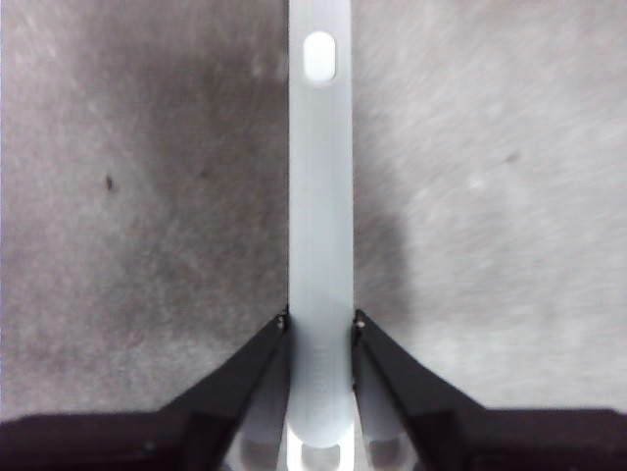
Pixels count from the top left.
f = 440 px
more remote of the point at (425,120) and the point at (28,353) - The point at (425,120).
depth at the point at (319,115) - 11.9 centimeters.
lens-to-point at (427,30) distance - 17.5 centimeters.
